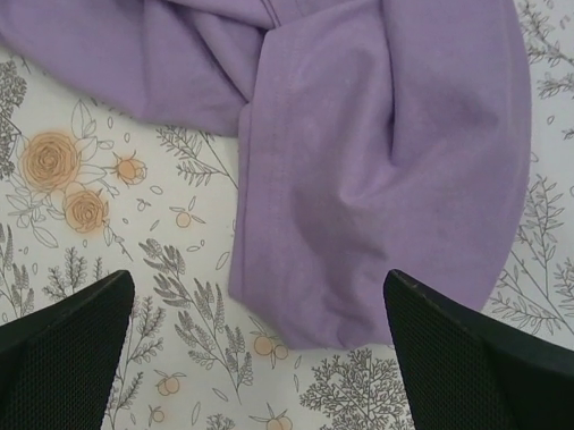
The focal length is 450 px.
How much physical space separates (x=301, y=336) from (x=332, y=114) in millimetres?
121

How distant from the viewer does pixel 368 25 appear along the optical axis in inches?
9.27

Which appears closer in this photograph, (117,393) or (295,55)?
(295,55)

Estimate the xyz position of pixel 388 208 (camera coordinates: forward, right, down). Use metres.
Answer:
(0.212, 0.047, -0.003)

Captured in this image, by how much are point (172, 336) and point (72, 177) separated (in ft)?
0.39

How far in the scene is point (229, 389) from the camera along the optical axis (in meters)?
0.26

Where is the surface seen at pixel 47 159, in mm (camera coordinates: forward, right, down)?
(279, -155, -36)

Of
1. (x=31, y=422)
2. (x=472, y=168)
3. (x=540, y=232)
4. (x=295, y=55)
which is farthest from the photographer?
(x=540, y=232)

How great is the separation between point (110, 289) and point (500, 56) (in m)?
0.21

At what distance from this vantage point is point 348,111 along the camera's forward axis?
23.2cm

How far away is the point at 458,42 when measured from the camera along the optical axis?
223 mm

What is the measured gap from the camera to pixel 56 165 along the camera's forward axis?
27.8 centimetres

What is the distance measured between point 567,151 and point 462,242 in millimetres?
95

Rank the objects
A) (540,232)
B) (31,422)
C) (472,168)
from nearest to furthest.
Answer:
(31,422) < (472,168) < (540,232)

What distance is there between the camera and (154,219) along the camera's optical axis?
270 mm

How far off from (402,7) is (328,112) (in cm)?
6.2

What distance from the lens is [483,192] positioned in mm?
220

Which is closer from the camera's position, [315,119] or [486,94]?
[486,94]

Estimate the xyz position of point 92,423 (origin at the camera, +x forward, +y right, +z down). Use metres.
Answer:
(0.110, -0.050, 0.054)

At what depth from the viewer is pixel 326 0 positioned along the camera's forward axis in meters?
0.24

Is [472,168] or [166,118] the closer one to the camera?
[472,168]

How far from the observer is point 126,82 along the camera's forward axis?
26.1 cm
